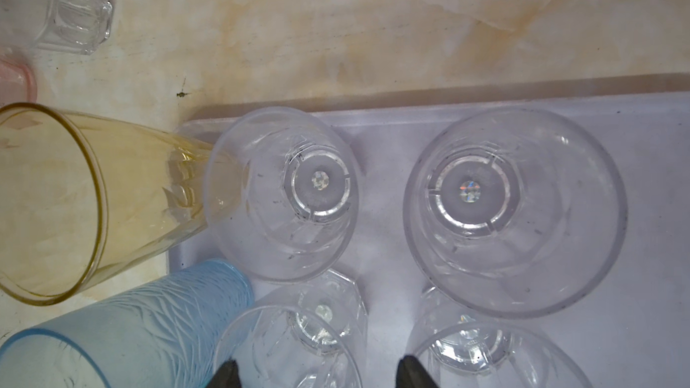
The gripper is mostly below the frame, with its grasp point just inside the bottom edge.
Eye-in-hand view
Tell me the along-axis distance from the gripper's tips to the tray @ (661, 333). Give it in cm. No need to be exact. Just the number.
8

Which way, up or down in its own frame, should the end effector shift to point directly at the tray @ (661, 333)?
down

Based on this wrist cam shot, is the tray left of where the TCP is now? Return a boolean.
false

